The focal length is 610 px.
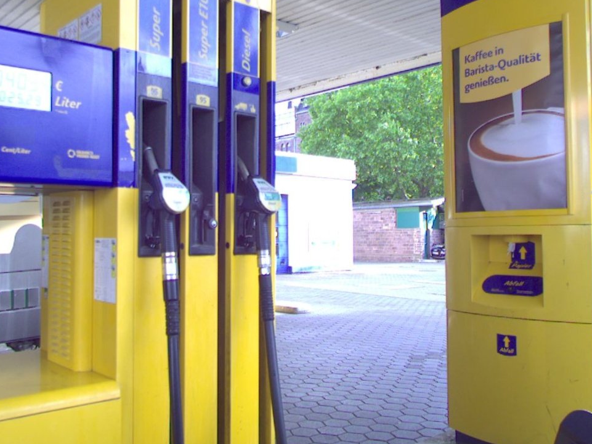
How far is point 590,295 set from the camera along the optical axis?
17008 millimetres

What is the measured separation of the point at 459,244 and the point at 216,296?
6931 mm

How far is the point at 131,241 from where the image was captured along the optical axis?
2137 cm

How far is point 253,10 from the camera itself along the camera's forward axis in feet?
5.39

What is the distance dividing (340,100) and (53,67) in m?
38.6

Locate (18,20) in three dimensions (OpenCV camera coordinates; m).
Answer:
(-0.58, -0.41, 1.22)

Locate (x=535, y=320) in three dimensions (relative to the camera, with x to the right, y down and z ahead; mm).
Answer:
(4169, 1659, 11271)

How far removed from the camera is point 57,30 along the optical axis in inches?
51.0

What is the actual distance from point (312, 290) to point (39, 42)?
51.7 ft

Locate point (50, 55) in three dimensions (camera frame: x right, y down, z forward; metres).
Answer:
(-0.61, -0.40, 1.46)

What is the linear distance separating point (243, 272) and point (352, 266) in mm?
15590

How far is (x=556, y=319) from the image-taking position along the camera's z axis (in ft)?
37.5

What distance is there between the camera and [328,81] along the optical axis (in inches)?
536

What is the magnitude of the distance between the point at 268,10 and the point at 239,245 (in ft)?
31.5

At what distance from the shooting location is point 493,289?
59.8 feet

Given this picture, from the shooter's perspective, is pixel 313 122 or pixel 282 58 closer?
pixel 282 58

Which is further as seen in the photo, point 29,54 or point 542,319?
point 542,319

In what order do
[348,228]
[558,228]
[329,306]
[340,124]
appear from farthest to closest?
[340,124] > [348,228] > [329,306] > [558,228]

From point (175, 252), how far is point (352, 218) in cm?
895

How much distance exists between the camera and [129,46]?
55.0 inches

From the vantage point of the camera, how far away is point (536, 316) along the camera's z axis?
1175cm

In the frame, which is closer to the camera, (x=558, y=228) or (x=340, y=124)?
(x=558, y=228)

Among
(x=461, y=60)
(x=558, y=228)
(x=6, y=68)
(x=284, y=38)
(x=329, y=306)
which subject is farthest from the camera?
(x=329, y=306)
